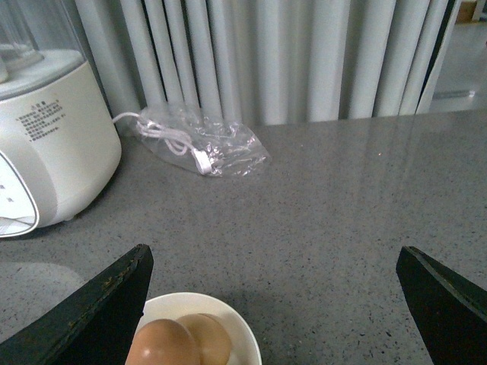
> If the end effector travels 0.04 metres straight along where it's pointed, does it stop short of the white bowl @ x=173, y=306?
Yes
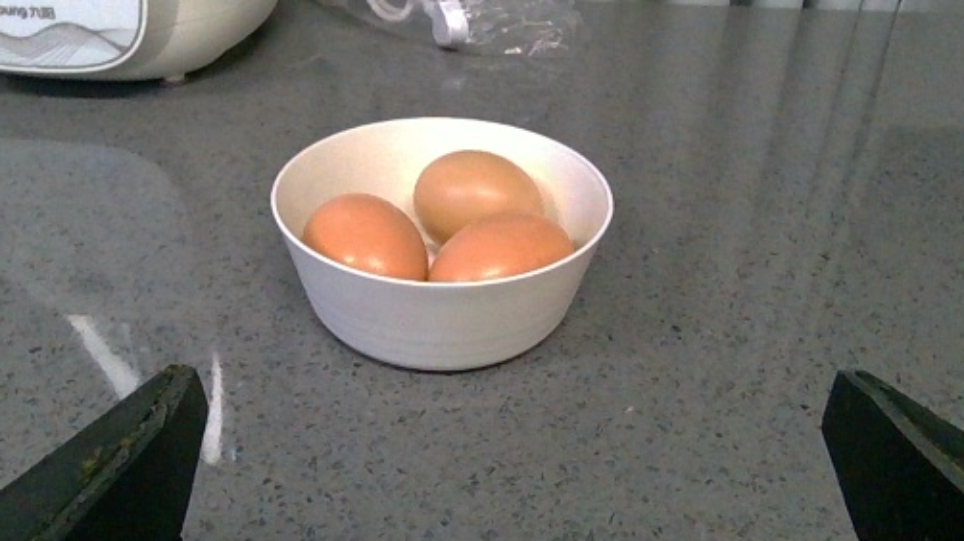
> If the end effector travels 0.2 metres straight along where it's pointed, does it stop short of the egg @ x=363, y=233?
No
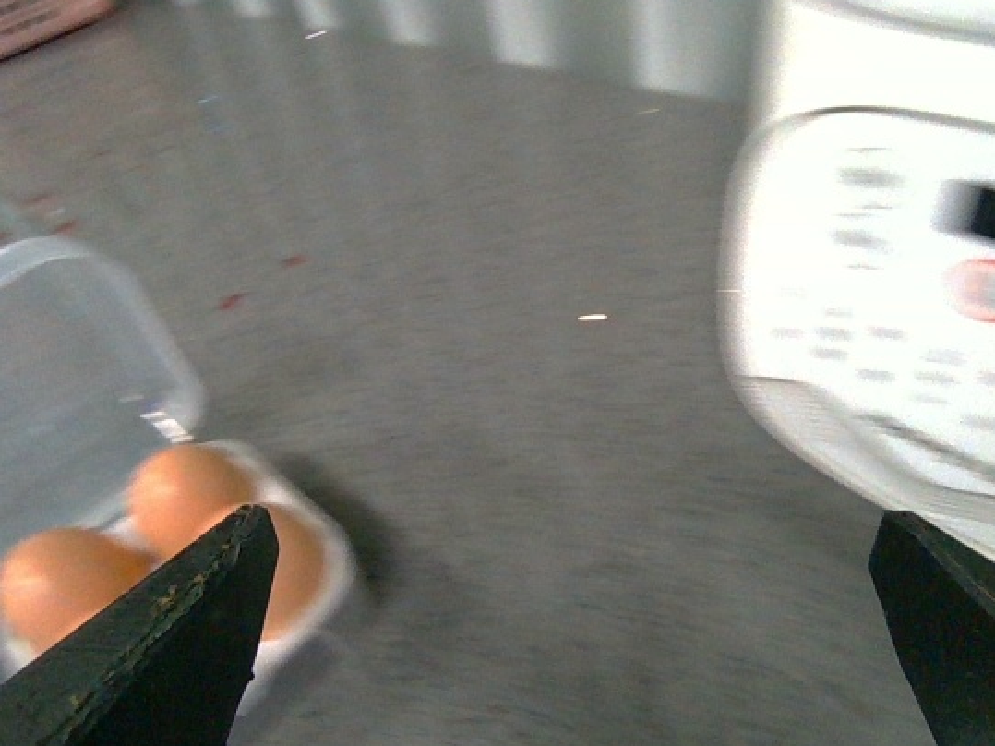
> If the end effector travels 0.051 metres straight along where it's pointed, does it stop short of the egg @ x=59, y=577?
Yes
